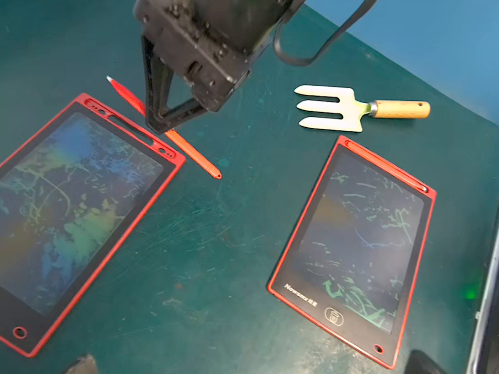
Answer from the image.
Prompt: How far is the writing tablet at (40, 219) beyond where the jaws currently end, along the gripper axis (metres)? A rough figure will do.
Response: 0.18 m

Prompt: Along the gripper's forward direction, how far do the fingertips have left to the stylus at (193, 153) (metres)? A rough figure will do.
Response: 0.27 m

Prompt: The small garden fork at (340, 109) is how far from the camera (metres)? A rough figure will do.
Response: 0.42 m

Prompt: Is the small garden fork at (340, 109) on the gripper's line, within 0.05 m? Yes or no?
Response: No

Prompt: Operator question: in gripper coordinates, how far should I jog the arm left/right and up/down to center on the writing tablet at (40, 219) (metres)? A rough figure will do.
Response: 0.20 m left, then 0.07 m down

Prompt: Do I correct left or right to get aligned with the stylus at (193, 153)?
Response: Left

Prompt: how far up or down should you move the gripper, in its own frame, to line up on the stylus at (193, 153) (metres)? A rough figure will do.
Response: 0.04 m down

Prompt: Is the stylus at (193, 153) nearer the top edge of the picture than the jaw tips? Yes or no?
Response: Yes

